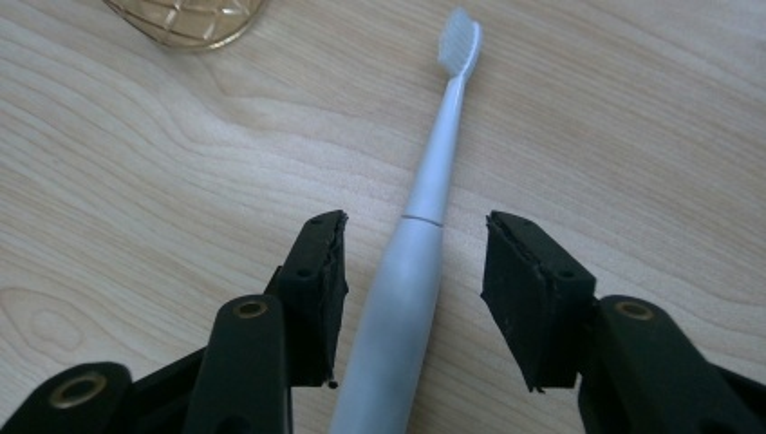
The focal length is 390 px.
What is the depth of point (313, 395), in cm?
14.6
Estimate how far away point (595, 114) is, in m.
0.152
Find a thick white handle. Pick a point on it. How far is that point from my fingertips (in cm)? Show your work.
Where the fingertips would meet: at (413, 247), depth ≈ 11.2 cm
Thick white handle: at (378, 386), depth ≈ 12.5 cm
Ahead = object depth - fingertip depth = 12.5 - 11.2 = 1.3 cm
Right of the fingertips ≈ -1.0 cm
Down from the fingertips ≈ 4.5 cm
Straight-line distance = sqrt(ahead^2 + right^2 + down^2) = sqrt(1.3^2 + (-1.0)^2 + 4.5^2) = 4.8 cm
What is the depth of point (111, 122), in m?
0.172
